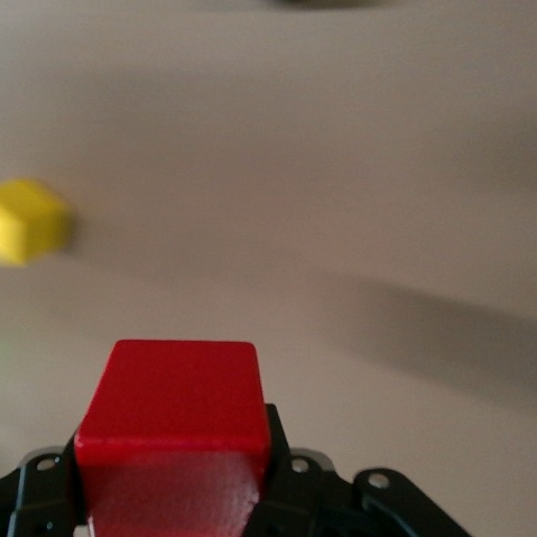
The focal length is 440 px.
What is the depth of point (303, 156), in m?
0.241
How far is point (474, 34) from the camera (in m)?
0.182
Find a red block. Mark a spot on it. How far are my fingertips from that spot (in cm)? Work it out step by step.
Where the fingertips would meet: at (187, 427), depth ≈ 16.4 cm
Red block: at (174, 433), depth ≈ 11.1 cm
Forward = object depth − fingertip depth = 11.1 − 16.4 = -5.3 cm
Right of the fingertips ≈ 0.0 cm
Down from the fingertips ≈ -1.8 cm
Total distance = √(forward² + right² + down²) = √((-5.3)² + 0.0² + (-1.8)²) = 5.6 cm
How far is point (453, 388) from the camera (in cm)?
25.4
